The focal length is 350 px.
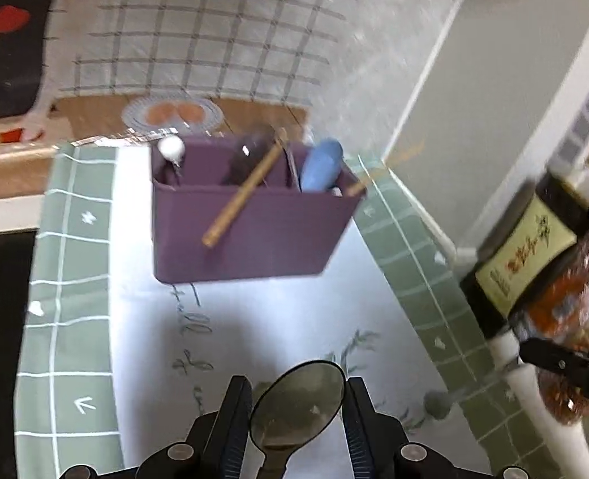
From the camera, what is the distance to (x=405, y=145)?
48.3 cm

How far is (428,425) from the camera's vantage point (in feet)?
0.87

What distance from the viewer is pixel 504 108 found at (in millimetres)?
328

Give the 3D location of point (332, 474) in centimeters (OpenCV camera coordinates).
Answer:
(2.9, 17.1, 21.2)

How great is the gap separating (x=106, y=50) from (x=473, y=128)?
42.2 cm

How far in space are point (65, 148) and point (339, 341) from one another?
36.3cm

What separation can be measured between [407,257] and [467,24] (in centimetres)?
33.1

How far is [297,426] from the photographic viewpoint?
0.11 meters

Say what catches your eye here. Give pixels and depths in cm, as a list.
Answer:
- dark spoon [301, 413]: 11.5 cm
- purple utensil caddy [249, 234]: 29.5 cm

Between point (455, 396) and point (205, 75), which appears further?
point (205, 75)

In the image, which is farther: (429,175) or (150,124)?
(429,175)

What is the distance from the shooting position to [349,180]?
1.105ft

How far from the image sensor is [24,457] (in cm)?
14.1

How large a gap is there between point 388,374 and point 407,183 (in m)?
0.29

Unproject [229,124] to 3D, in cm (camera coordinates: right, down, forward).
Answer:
(-7.8, -14.3, 40.7)

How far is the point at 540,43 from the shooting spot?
267mm

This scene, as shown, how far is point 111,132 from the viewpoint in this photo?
0.35 meters

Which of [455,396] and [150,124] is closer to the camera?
[455,396]
